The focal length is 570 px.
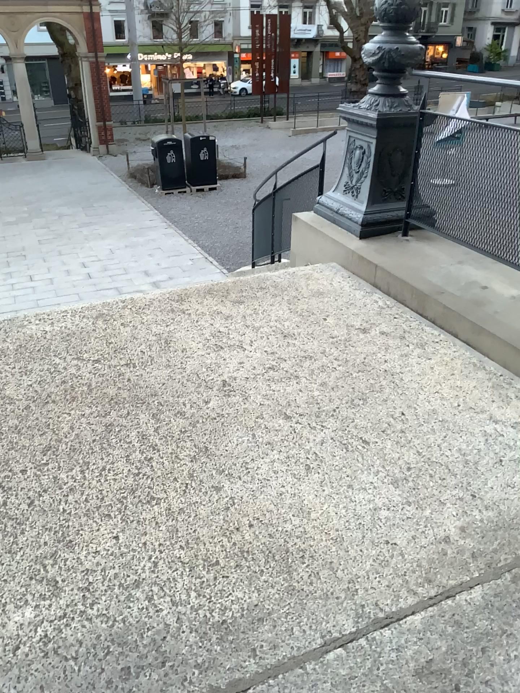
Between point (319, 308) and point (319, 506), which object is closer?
point (319, 506)

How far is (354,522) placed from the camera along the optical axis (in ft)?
6.08

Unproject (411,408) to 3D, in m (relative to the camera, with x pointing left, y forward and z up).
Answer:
(-0.64, 2.42, -0.29)

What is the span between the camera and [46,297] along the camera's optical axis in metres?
3.81

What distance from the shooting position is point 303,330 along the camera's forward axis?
10.0ft

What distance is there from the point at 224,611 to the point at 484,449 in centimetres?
116

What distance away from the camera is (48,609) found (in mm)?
1586

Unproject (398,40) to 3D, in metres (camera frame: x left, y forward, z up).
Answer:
(-0.87, 3.58, 1.86)

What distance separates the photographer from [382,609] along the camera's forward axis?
5.15ft

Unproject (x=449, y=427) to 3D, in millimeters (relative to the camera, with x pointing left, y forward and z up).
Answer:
(-761, 2291, -354)

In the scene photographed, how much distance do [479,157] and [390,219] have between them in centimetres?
88

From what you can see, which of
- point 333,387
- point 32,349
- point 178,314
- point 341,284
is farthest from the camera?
point 341,284

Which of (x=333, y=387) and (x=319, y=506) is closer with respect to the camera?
(x=319, y=506)

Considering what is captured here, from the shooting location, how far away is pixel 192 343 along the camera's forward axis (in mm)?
2934

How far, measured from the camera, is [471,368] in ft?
8.78

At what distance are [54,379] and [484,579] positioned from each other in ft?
6.36

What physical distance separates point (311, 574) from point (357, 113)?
122 inches

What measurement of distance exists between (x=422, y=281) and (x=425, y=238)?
73cm

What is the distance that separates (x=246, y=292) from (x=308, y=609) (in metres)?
2.18

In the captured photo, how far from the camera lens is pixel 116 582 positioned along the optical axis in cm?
166

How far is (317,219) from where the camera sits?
4191 mm

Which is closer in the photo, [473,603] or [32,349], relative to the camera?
[473,603]

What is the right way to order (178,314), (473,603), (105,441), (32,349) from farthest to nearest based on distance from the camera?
(178,314)
(32,349)
(105,441)
(473,603)
